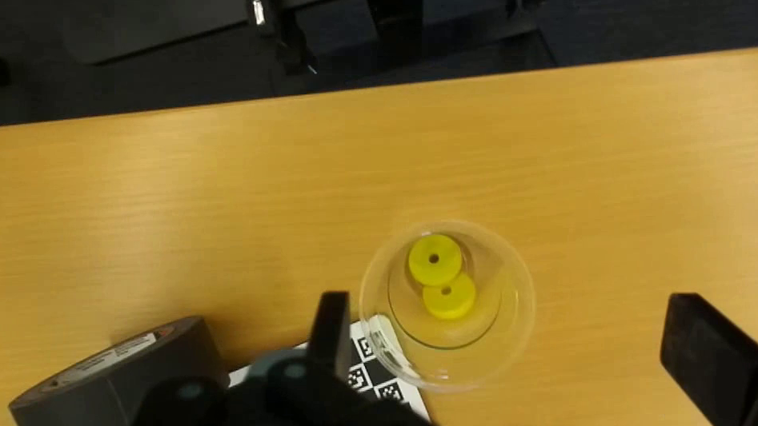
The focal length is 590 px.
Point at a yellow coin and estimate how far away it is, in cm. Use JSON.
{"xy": [447, 299], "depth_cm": 41.9}
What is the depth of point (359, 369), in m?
0.428
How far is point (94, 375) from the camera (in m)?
0.313
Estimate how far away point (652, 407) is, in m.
0.431
